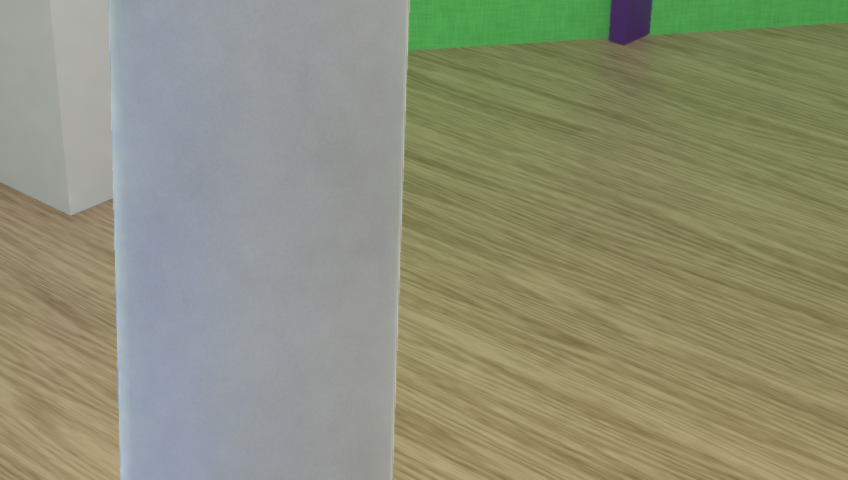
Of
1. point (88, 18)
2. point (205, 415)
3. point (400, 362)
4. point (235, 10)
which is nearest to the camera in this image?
point (235, 10)

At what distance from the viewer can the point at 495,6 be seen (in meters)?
3.71

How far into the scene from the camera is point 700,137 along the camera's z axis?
3298mm

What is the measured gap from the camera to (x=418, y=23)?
369.4 cm

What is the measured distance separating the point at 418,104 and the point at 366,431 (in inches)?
118.22

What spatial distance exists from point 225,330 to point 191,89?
6.4cm

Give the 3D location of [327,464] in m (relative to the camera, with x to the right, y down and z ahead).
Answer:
(-0.026, 0.061, 0.442)

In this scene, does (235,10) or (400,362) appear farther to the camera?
(400,362)

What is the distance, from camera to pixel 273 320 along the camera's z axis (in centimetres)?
42.2

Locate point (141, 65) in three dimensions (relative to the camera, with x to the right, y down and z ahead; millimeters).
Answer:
(-72, -44, 411)

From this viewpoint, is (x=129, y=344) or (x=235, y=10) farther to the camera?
(x=129, y=344)

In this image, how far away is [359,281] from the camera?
0.43 metres

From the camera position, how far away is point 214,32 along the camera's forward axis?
39.7cm

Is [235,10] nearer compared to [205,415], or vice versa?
[235,10]

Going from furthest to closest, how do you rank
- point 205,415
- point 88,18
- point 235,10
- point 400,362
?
point 88,18 → point 400,362 → point 205,415 → point 235,10

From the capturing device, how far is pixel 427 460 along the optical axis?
7.466ft

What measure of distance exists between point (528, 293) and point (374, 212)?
2.29 meters

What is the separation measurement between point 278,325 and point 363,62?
0.07 meters

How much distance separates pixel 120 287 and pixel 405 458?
1857 millimetres

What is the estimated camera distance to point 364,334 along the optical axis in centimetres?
43.8

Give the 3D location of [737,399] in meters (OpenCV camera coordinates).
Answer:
(0.469, 0.239, 2.427)

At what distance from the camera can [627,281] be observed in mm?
2750

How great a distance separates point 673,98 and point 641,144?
26.5cm
